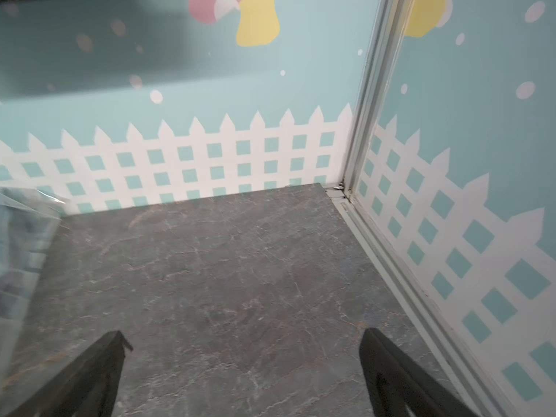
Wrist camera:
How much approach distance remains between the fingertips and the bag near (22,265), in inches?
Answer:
Close to 9.1 inches.
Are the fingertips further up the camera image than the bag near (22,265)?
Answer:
No.
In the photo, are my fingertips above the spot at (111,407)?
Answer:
Yes.
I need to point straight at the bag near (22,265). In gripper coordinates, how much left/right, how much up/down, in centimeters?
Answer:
It's 33.3 centimeters left and 14.4 centimeters down in the gripper's frame.
